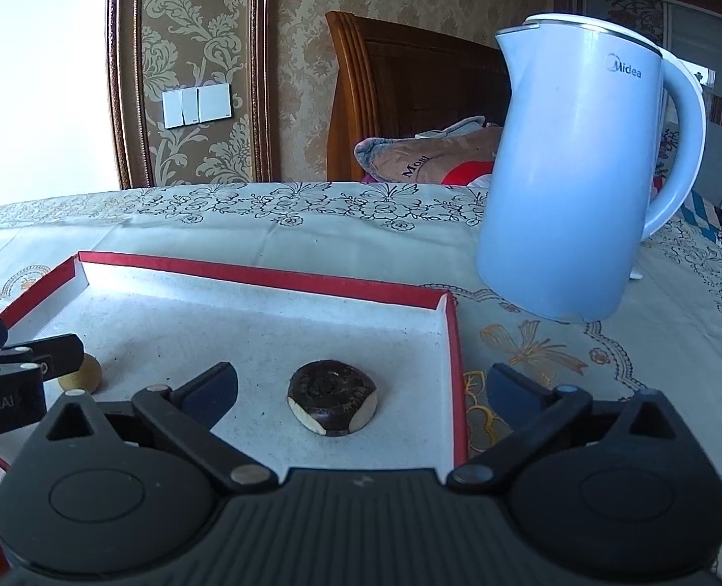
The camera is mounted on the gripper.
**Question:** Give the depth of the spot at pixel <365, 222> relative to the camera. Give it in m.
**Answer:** Maybe 0.407m.

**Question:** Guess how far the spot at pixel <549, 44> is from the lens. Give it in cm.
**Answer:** 19.8cm from the camera.

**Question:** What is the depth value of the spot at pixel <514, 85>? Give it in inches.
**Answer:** 9.7in or so.

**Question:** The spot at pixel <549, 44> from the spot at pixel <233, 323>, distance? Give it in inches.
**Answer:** About 11.7in.

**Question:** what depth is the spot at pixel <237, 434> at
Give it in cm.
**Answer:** 18.2cm.

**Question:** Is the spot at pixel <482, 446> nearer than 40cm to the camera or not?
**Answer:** yep

